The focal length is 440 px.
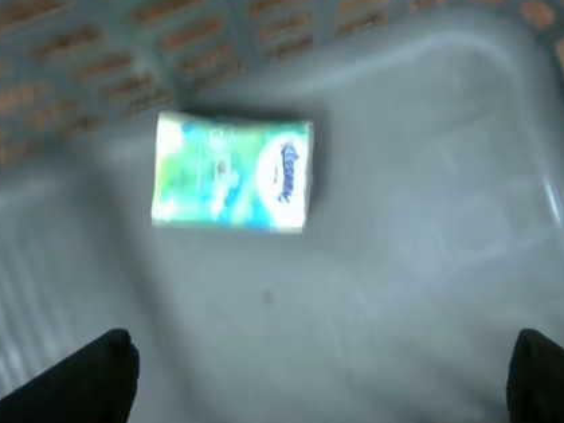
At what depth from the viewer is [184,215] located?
0.210m

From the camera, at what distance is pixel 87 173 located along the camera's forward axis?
24.0 centimetres

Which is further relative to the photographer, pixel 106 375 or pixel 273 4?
pixel 273 4

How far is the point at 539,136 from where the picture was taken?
0.711 ft

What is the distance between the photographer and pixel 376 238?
0.229m

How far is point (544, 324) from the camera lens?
0.222 metres

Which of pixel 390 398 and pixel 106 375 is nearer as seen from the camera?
pixel 106 375

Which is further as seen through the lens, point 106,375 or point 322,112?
point 322,112

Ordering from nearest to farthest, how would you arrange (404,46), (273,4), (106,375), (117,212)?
1. (106,375)
2. (273,4)
3. (404,46)
4. (117,212)

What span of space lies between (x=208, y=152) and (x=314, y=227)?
0.068 m

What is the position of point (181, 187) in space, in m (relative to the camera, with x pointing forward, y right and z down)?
(0.208, -0.047, -0.011)

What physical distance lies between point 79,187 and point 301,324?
141 millimetres

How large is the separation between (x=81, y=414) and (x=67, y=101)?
157mm

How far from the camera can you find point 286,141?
204 mm

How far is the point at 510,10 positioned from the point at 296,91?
4.37 inches

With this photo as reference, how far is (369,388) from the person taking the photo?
23.3 centimetres

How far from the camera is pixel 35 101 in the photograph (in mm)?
186

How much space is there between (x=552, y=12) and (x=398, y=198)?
0.360 feet

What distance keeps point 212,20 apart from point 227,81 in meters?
0.055

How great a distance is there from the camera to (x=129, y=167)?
0.238m

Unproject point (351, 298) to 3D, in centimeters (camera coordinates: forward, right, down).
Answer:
(23.2, 3.7, 4.6)

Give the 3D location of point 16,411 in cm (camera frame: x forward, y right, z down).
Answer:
(6.6, -3.9, 2.9)

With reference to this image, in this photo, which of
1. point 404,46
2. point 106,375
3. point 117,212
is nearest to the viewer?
point 106,375
